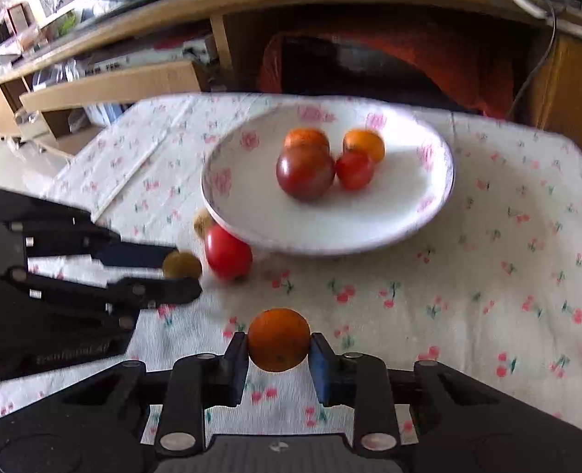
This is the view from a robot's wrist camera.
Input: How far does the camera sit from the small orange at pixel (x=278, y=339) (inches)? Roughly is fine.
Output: 5 in
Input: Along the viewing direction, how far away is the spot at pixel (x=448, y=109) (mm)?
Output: 367 mm
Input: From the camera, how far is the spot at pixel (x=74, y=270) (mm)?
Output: 234 mm
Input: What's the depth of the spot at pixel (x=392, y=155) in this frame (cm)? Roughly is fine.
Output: 26 cm
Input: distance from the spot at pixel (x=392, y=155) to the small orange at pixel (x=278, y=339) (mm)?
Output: 191 mm
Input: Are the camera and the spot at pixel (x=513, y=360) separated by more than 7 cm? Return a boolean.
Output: True
